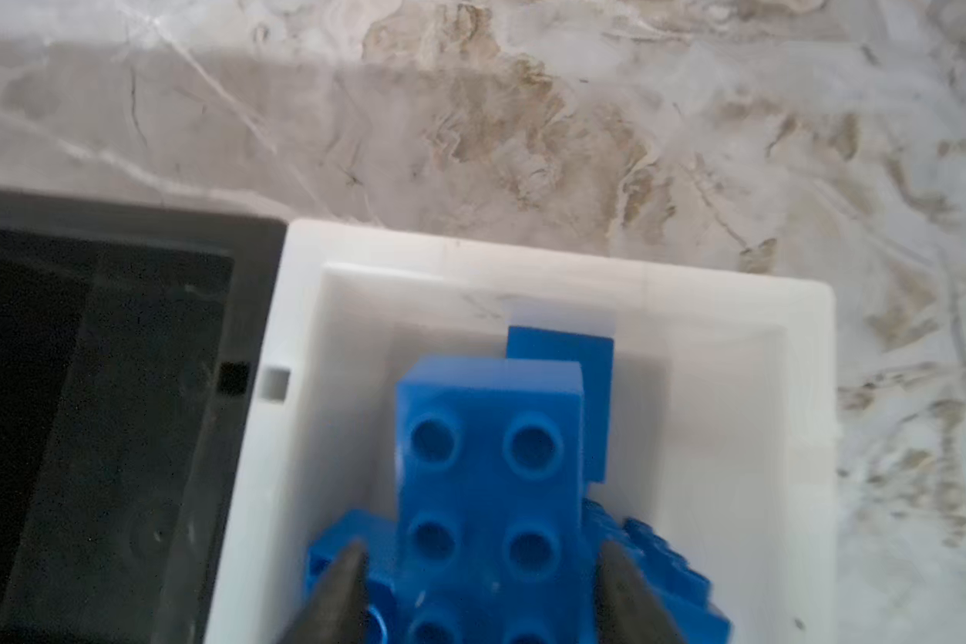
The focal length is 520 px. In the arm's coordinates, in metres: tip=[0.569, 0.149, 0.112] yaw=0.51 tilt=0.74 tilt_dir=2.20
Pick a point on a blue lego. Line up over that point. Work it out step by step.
Blue lego: at (489, 578)
Spot straight below the gripper: (475, 572)
Gap right in the image ≈ 0.003 m
Gap up in the image ≈ 0.002 m
Image right, in the arm's axes = (cos(yaw), sin(yaw)) = (cos(0.51), sin(0.51)) = (0.873, 0.488)
Image up, in the arm's axes = (-sin(yaw), cos(yaw)) = (-0.488, 0.873)
Move = gap right × image right + gap up × image up = 0.003 × (0.873, 0.488) + 0.002 × (-0.488, 0.873) = (0.002, 0.003) m
Target = tip + move = (0.569, 0.149) + (0.002, 0.003) = (0.571, 0.152) m
Distance to move = √(0.002² + 0.003²) = 0.004 m
Lined up already (within 0.02 m)? 0.004 < 0.02, so yes
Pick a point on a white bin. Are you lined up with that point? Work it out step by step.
White bin: at (762, 391)
Spot straight below the gripper: (475, 572)
Gap right in the image ≈ 0.062 m
Gap up in the image ≈ 0.031 m
Image right, in the arm's axes = (cos(yaw), sin(yaw)) = (cos(0.51), sin(0.51)) = (0.873, 0.488)
Image up, in the arm's axes = (-sin(yaw), cos(yaw)) = (-0.488, 0.873)
Move = gap right × image right + gap up × image up = 0.062 × (0.873, 0.488) + 0.031 × (-0.488, 0.873) = (0.039, 0.057) m
Target = tip + move = (0.569, 0.149) + (0.039, 0.057) = (0.608, 0.206) m
Distance to move = √(0.039² + 0.057²) = 0.069 m
Lined up (within 0.02 m)? 0.069 ≥ 0.02, so no
